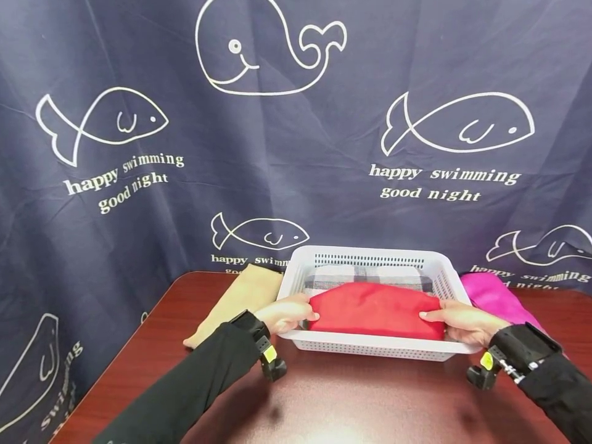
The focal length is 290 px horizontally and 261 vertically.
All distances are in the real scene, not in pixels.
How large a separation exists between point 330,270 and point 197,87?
1.514 ft

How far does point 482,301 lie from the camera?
56.3cm

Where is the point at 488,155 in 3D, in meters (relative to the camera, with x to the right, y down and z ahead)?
(0.330, -0.127, 0.467)

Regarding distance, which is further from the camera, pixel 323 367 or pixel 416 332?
pixel 323 367

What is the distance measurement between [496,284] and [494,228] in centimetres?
14.7

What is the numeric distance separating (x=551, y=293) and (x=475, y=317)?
1.402ft

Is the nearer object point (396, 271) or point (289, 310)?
point (289, 310)

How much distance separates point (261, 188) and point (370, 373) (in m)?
0.441

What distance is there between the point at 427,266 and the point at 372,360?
25.7 centimetres

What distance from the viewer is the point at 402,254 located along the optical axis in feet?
2.206

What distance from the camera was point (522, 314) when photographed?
1.730 ft

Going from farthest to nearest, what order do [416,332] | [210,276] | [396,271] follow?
[210,276] > [396,271] > [416,332]

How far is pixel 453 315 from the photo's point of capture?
0.424 m

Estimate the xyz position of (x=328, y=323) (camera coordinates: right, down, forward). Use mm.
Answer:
(56, 195, 494)

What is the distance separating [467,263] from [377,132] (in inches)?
16.71

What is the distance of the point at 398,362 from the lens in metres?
0.528

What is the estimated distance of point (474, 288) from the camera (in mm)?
595

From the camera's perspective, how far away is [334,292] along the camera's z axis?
1.733 ft

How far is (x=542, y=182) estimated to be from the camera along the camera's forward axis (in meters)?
0.473

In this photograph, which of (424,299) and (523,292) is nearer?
(424,299)

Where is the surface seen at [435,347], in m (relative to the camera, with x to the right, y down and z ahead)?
(0.219, 0.218, 0.435)

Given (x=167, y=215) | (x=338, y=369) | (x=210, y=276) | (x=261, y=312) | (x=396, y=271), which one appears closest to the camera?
(x=261, y=312)

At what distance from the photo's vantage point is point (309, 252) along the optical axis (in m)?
0.690
